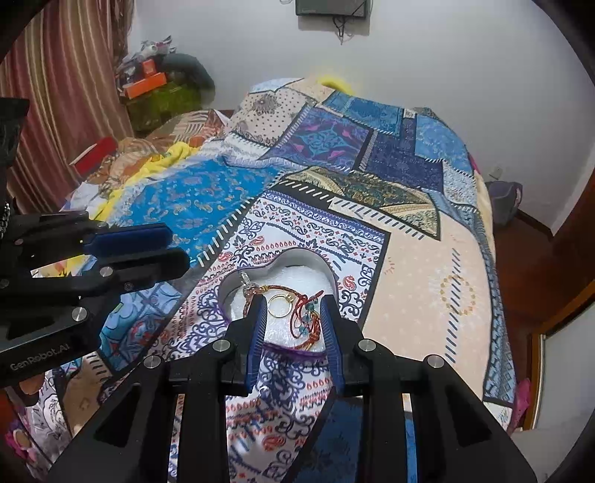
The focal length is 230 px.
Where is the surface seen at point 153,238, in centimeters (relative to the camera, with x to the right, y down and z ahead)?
(-8.6, -0.5, 12.6)

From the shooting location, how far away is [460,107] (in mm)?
893

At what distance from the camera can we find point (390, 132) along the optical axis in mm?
575

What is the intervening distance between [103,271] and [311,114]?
2.082 feet

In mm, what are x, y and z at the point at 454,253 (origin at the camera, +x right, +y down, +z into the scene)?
(224, 11, 254)

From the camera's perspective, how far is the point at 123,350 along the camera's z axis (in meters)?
0.172

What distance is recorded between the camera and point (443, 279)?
9.01 inches

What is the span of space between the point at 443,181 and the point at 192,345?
23.31 inches

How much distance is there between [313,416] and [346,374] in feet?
0.372

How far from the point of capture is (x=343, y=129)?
20.83 inches

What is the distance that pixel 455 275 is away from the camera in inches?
9.14

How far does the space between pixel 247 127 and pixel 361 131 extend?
0.302 m

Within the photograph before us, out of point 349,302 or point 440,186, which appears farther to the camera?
point 440,186

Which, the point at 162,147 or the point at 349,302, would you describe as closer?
the point at 349,302

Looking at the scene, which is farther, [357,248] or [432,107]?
[432,107]

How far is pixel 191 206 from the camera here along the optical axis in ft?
0.995

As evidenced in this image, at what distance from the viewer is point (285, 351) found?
153 mm
